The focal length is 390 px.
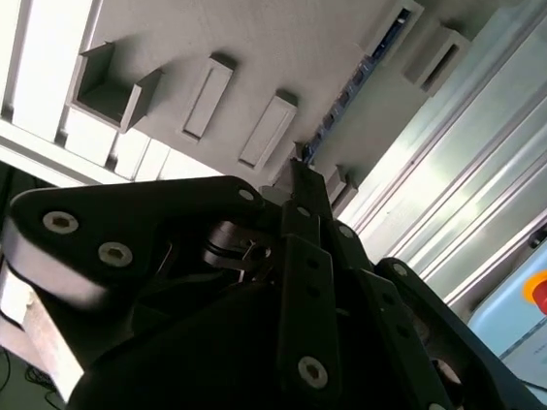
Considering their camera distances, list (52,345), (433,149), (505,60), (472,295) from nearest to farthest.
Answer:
(52,345) → (505,60) → (433,149) → (472,295)

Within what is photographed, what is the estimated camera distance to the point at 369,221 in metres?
0.312

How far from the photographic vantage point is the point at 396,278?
0.115 meters

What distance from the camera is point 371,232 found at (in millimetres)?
317

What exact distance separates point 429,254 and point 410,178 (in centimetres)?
7.7

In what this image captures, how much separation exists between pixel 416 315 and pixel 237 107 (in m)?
0.193

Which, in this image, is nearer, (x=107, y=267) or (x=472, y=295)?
(x=107, y=267)

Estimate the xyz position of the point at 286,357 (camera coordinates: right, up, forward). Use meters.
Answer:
(0.002, -0.026, 0.064)

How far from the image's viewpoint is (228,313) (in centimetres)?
7.8

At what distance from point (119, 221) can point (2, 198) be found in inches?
45.86

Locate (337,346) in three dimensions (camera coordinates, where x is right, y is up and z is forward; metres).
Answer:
(0.012, -0.027, 0.072)

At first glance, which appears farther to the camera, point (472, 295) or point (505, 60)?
point (472, 295)

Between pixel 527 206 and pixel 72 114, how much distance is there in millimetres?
352

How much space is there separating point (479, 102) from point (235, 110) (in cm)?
16.6

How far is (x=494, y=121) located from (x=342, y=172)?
0.360 ft

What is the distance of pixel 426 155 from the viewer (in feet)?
0.922

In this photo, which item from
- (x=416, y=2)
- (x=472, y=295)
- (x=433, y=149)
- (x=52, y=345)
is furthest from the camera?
(x=472, y=295)

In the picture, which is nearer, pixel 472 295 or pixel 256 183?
pixel 256 183

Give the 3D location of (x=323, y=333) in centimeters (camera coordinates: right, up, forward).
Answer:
(1.0, -2.5, 7.3)

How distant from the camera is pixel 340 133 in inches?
10.60

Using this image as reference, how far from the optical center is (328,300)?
3.28 inches

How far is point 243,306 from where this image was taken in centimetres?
8.1

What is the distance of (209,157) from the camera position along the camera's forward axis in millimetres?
282
